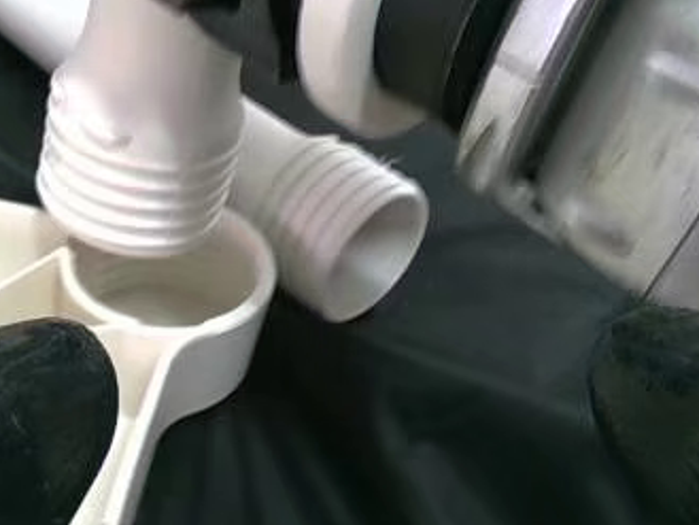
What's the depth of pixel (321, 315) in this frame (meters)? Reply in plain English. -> From the lens, pixel (321, 315) is about 0.250 m away.
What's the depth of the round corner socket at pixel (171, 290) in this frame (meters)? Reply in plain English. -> From the lens, the round corner socket at pixel (171, 290) is about 0.239 m away.
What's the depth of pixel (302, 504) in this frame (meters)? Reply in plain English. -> From the lens, pixel (302, 504) is about 0.209 m away.
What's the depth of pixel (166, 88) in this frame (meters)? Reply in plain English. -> From the lens, pixel (166, 88) is about 0.178 m away.
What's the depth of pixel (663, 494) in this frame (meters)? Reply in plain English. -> From the lens, pixel (663, 494) is about 0.085 m away.
